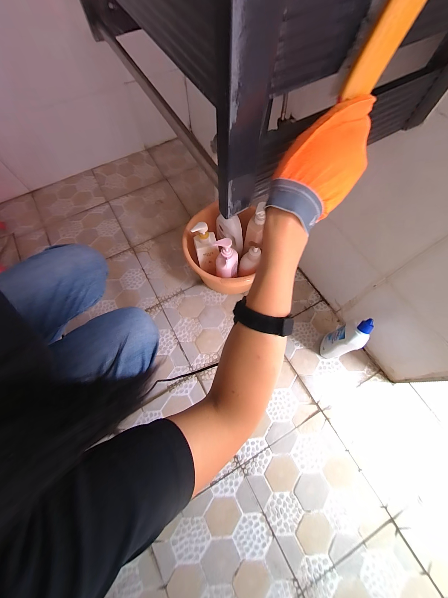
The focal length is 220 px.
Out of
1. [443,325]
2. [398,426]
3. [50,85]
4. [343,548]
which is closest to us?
[443,325]

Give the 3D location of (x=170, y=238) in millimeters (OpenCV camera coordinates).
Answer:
(-241, -272, 983)

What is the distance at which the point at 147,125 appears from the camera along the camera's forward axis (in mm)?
1114

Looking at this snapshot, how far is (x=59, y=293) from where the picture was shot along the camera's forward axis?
541 millimetres

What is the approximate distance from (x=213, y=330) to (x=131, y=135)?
1096 mm

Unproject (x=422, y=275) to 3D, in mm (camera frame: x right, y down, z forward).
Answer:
(444, -52, 492)

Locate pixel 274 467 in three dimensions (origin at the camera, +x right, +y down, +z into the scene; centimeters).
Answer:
(15.1, 50.6, 66.3)

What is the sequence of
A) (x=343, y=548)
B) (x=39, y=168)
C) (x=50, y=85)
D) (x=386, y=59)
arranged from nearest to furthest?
(x=386, y=59) < (x=343, y=548) < (x=50, y=85) < (x=39, y=168)

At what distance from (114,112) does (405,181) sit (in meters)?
1.238

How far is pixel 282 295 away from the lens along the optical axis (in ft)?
0.817

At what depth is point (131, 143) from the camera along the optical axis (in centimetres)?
116.0

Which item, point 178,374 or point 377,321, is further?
point 178,374

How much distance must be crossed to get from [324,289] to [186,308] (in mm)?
534

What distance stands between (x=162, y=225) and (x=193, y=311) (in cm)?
45.2

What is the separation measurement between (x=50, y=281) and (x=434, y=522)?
116.8cm

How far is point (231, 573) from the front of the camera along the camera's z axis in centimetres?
54.4

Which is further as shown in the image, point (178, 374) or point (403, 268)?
point (178, 374)

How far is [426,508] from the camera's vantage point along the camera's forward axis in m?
0.594

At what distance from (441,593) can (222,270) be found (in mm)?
980

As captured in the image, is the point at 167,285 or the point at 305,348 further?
the point at 167,285

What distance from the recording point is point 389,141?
0.420m

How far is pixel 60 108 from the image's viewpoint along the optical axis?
3.099ft

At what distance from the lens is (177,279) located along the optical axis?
912mm
